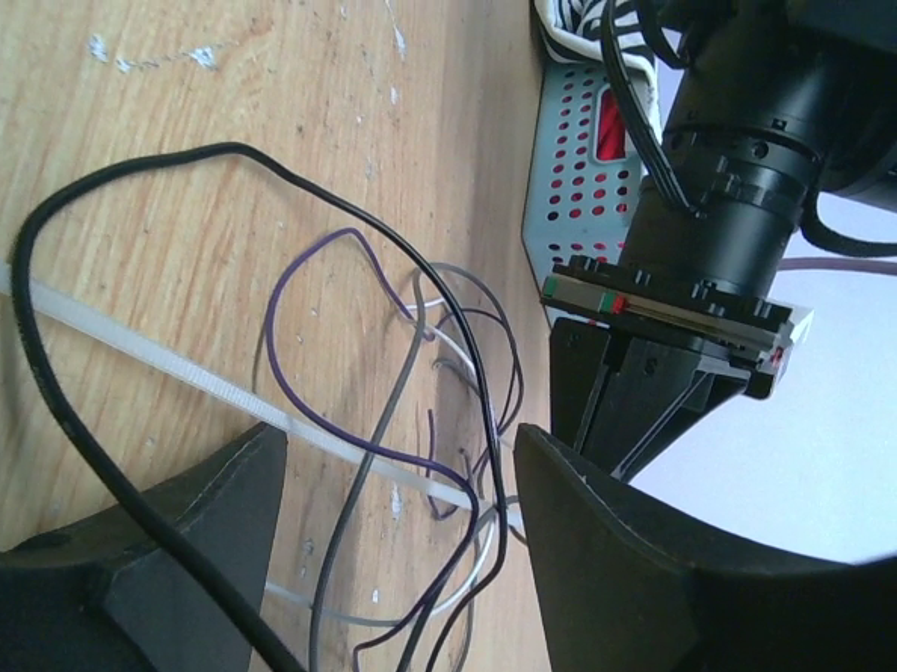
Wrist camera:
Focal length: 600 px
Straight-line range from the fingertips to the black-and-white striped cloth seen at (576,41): 39.8 cm.
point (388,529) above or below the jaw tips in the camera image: Below.
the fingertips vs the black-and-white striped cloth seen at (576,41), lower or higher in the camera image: Lower.
